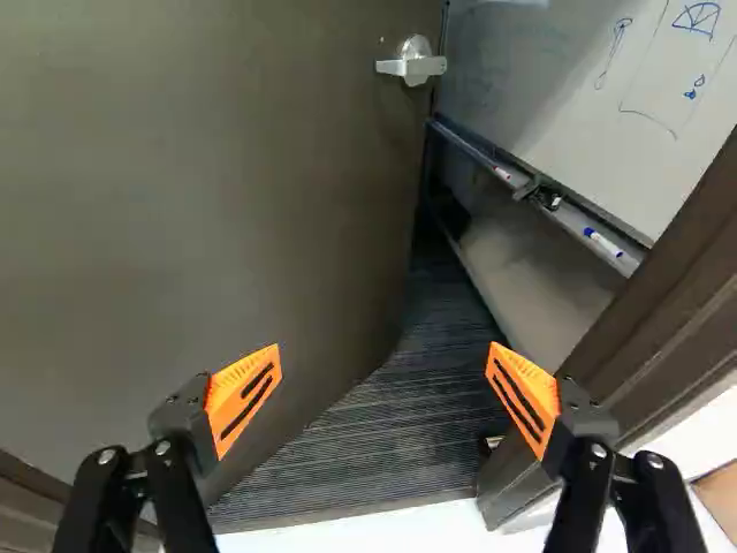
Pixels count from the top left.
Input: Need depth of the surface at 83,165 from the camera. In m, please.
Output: About 0.292 m
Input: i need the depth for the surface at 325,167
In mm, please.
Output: About 526 mm
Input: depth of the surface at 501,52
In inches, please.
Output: About 42.4 in
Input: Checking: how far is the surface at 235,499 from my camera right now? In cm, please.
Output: About 82.3 cm
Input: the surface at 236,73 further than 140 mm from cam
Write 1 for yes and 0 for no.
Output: 1
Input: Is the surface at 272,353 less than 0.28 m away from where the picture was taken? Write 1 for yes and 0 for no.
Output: 1
